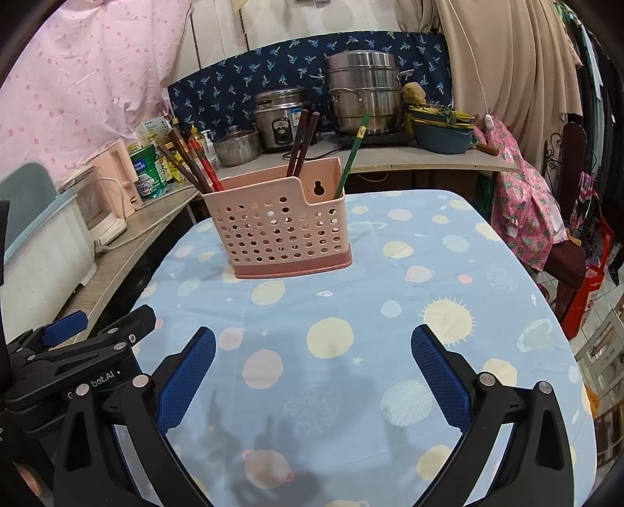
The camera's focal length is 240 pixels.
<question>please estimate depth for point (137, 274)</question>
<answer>53 cm</answer>
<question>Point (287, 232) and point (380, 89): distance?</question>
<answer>67 cm</answer>
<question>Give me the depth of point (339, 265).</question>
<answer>35 cm</answer>
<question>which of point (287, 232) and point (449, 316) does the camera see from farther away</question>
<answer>Point (287, 232)</answer>
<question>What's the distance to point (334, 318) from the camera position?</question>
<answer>28 cm</answer>
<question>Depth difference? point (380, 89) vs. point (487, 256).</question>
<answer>33 cm</answer>
